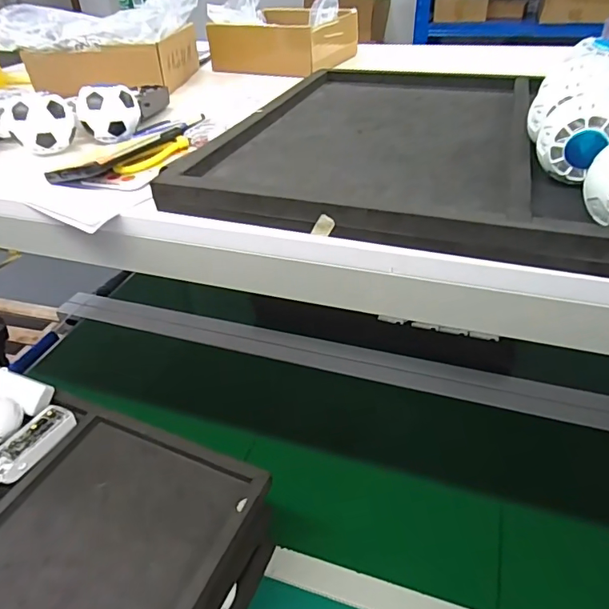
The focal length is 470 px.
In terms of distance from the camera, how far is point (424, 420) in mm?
1011

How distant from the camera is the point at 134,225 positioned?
1.298 feet

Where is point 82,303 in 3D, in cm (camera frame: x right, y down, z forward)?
(-55.3, -0.2, 117.6)

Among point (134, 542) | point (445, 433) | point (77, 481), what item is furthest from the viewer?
point (445, 433)

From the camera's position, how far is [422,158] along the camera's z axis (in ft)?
1.431

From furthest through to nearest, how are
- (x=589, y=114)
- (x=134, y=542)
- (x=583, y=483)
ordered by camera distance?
(x=583, y=483) > (x=134, y=542) > (x=589, y=114)

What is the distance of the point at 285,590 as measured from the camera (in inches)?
24.71

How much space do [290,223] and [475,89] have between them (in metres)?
0.409

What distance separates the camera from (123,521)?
1.813ft

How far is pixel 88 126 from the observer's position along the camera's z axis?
1.664 feet

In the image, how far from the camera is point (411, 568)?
66.4cm

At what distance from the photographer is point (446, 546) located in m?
0.666

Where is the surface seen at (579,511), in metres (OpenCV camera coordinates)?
(0.484, 0.364, 0.833)

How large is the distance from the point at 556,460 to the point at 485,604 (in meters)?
0.363

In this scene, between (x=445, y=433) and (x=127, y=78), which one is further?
(x=445, y=433)

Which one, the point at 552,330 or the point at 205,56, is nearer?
the point at 552,330

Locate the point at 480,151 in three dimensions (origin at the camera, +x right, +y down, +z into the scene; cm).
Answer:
(16.2, -14.1, 43.6)

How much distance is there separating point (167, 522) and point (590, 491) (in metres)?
0.719

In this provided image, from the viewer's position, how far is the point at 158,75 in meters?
0.681

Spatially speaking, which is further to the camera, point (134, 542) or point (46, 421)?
point (46, 421)

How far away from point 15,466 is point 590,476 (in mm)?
897

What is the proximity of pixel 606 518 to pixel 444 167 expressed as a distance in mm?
731

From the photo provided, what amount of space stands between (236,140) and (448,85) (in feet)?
1.111
